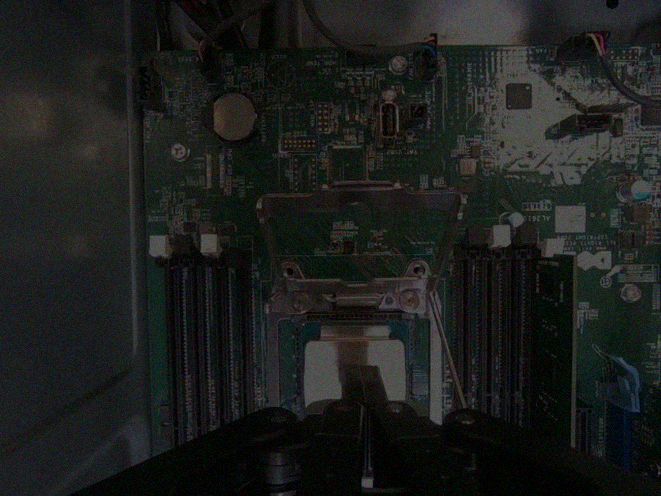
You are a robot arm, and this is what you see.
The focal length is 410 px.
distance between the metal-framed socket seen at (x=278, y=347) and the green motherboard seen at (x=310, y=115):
0.102 m
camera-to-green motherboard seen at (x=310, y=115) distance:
0.176 m
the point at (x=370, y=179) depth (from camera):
0.177 m
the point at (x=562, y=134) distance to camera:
0.173 m
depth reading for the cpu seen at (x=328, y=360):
0.172 m
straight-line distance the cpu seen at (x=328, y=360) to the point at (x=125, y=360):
0.083 m
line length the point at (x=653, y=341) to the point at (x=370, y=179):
0.144 m
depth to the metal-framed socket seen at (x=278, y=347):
0.177 m
